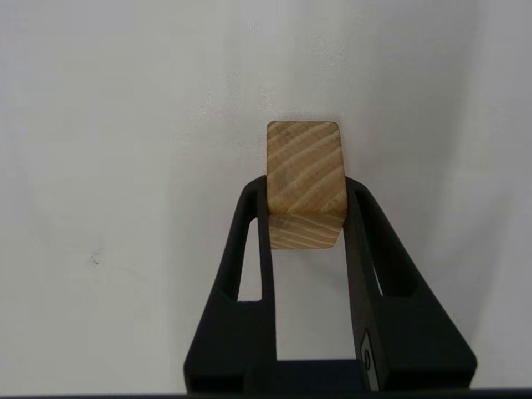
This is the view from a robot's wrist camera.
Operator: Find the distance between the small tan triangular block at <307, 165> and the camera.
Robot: 11.6 centimeters
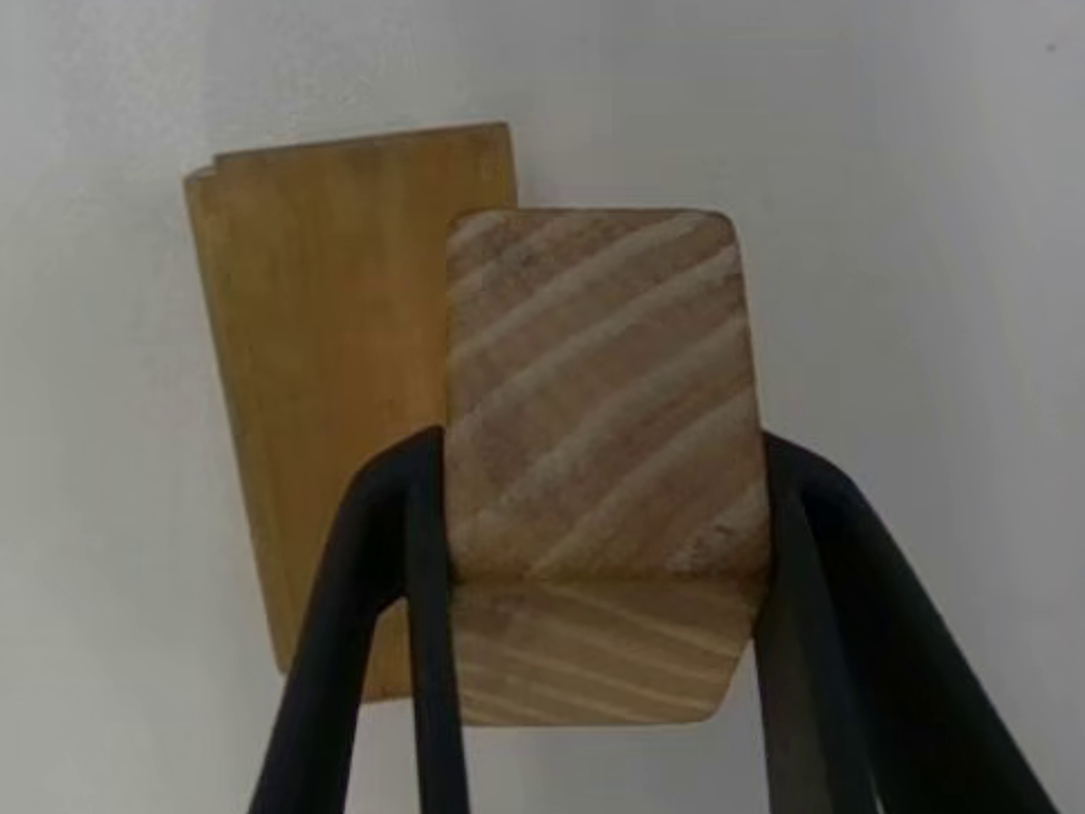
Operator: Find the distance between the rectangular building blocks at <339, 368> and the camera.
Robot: 15.7 centimeters
